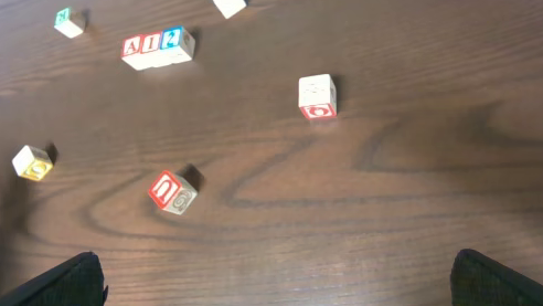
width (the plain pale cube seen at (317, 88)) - 3.3 centimetres
